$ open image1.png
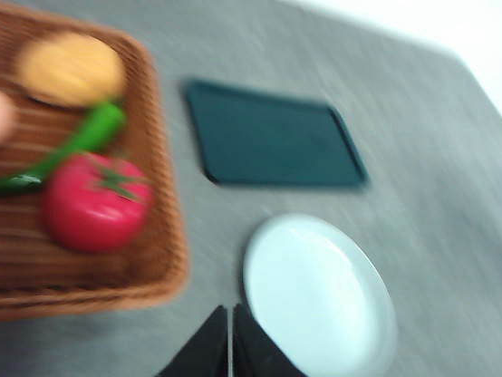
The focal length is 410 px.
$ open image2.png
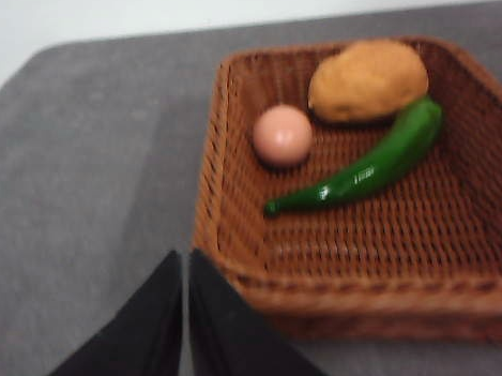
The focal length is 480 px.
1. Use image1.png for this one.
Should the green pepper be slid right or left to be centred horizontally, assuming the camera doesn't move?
Right
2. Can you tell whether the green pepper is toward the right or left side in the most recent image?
Right
